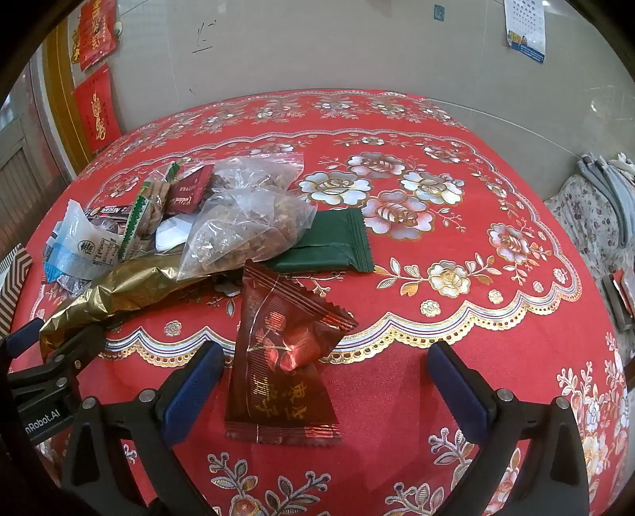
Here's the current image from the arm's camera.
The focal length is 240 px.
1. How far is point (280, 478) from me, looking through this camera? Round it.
Approx. 8 cm.
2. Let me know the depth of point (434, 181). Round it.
Approx. 21 cm.
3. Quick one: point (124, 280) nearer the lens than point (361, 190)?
Yes.
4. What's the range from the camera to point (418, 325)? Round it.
Approx. 12 cm.
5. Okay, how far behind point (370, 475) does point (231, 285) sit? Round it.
Approx. 6 cm.
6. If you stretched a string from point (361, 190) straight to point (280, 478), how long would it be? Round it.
Approx. 20 cm.
